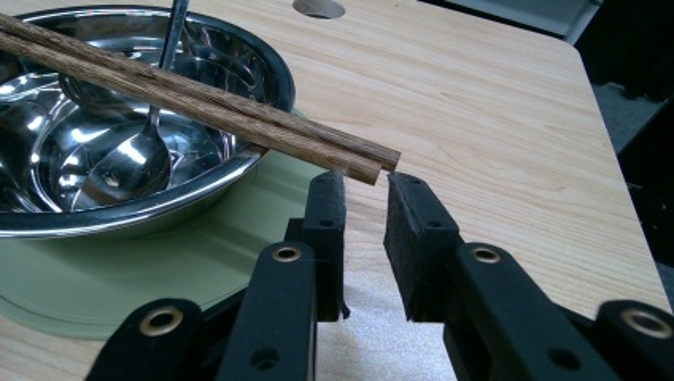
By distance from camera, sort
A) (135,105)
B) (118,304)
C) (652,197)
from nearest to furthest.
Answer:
(118,304), (135,105), (652,197)

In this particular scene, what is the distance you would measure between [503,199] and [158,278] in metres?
0.172

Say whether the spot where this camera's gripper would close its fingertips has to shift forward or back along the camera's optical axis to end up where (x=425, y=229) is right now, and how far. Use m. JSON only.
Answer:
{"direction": "back", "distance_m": 0.038}

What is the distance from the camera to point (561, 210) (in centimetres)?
18.9

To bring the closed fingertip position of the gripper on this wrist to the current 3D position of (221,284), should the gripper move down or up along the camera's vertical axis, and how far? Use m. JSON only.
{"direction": "down", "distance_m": 0.028}

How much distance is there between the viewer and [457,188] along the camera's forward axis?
189 millimetres

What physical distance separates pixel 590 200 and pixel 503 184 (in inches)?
2.06

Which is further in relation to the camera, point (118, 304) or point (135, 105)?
point (135, 105)

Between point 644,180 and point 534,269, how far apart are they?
3.740ft

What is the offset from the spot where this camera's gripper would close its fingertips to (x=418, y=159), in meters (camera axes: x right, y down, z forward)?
(0.039, -0.027, 0.088)

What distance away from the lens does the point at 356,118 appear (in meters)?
0.218

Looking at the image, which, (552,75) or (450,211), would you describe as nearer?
(450,211)

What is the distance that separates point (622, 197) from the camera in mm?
203

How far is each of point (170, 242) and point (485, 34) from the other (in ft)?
1.097

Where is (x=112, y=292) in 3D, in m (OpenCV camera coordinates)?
(-0.081, 0.037, 0.124)

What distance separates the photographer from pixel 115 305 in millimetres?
122

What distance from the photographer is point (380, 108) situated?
0.229m

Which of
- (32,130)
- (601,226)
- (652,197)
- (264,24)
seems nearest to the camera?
(32,130)

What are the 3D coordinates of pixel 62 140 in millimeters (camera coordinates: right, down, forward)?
(-118, -22, 148)

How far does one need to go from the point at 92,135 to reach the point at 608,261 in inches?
9.98

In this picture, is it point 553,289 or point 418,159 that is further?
point 418,159

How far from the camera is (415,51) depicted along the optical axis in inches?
11.34

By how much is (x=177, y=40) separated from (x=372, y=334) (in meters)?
0.160

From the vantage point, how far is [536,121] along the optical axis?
0.244 metres

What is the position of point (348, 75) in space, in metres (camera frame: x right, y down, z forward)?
(0.010, -0.084, 0.250)

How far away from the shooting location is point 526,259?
0.164 metres

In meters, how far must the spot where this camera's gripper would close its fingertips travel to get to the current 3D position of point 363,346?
0.052
